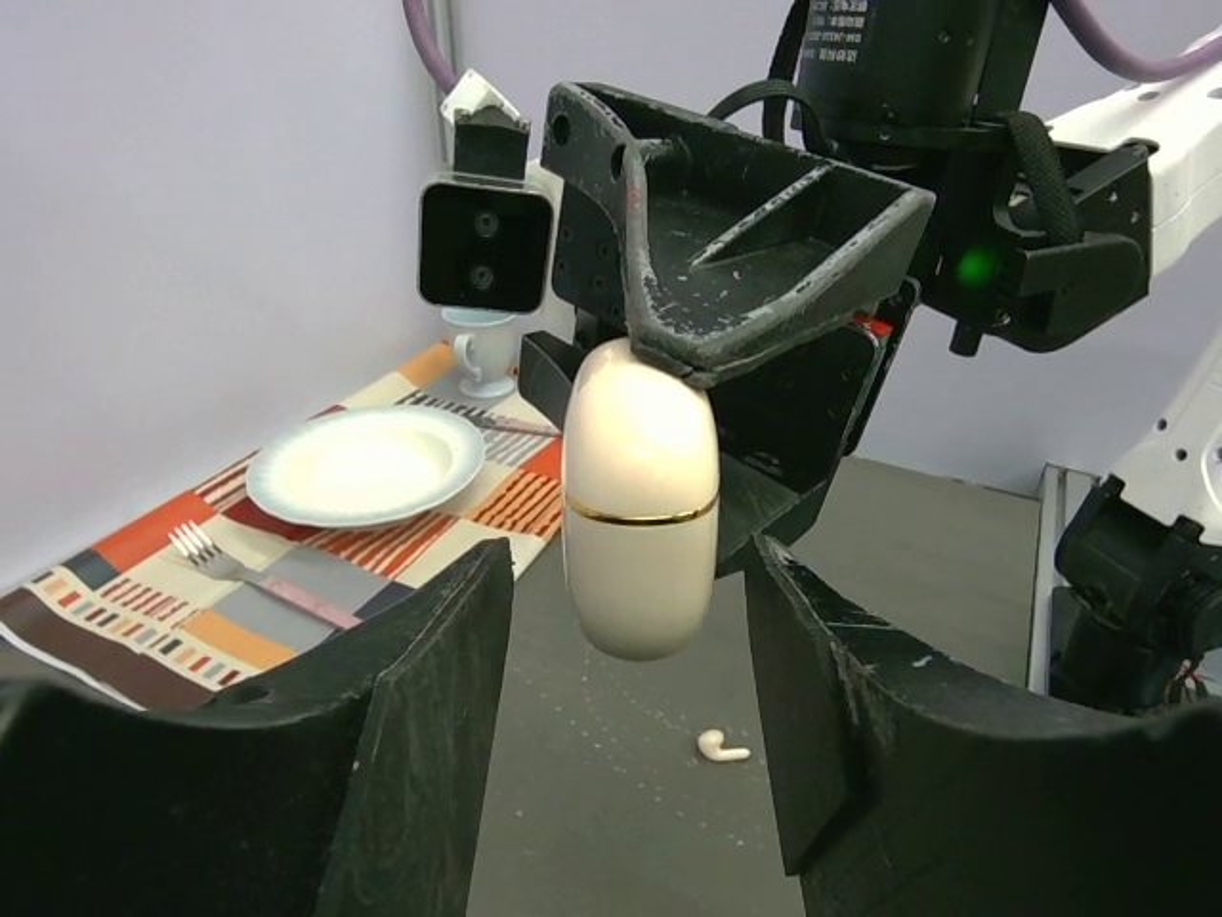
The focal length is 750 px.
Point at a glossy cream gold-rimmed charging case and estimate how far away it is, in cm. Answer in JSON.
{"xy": [642, 478], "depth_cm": 10.4}
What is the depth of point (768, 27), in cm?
69.0
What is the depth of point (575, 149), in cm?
18.5
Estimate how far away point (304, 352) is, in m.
0.80
